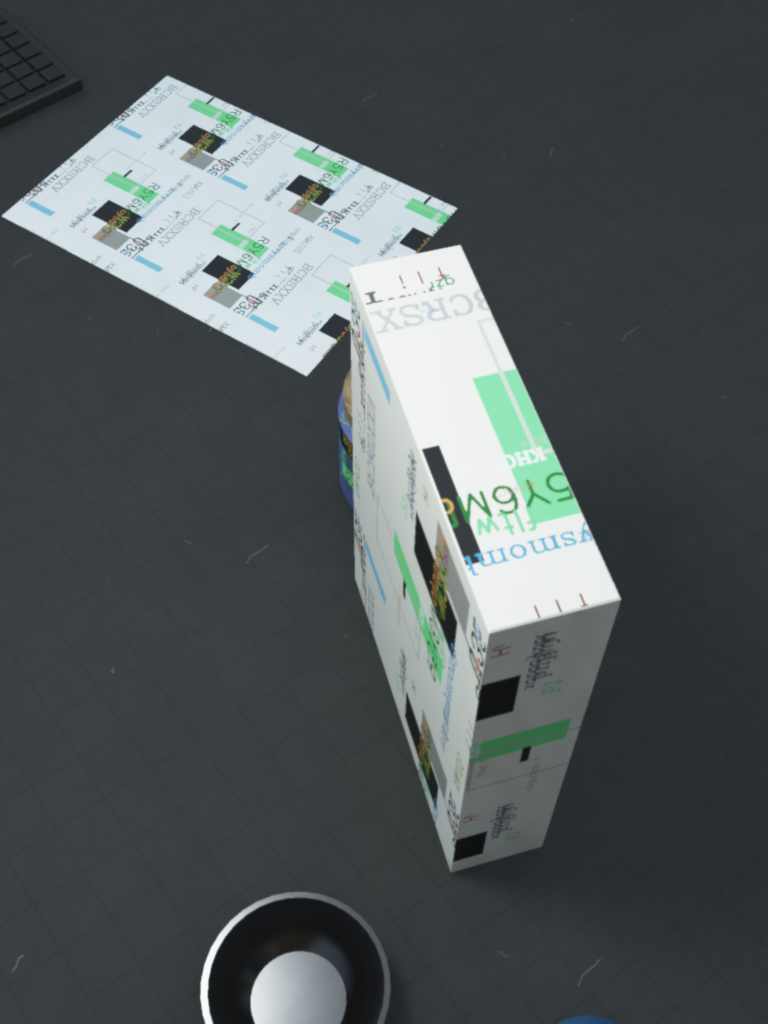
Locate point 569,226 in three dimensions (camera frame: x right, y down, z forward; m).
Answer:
(0.148, -0.227, 1.031)

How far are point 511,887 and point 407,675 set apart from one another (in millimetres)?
135

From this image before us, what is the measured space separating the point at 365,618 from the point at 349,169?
0.422 metres

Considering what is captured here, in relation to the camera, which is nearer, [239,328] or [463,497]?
[463,497]

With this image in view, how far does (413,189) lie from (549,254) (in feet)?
0.420

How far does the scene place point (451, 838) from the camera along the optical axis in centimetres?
70.7

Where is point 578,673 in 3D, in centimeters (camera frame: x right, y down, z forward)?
(8.4, 7.0, 55.8)

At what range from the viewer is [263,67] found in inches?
44.78

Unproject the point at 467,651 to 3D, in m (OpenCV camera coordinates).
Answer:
(0.035, 0.059, 0.550)

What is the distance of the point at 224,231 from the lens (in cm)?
102.3

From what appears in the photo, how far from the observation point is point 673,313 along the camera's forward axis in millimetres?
980

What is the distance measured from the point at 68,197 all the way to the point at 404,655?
535mm

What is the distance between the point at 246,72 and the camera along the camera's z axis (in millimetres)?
1133

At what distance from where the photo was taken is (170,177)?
3.470 ft

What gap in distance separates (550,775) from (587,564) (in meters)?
0.175

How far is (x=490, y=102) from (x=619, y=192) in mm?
149

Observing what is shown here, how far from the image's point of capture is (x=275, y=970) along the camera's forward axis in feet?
2.307

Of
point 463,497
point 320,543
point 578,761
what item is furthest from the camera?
point 320,543

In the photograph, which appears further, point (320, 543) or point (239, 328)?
point (239, 328)

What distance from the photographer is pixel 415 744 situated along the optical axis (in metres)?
0.756

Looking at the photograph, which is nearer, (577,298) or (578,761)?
(578,761)

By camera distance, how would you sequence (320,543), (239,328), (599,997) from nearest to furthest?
(599,997) < (320,543) < (239,328)

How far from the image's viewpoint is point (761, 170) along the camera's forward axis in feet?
3.508
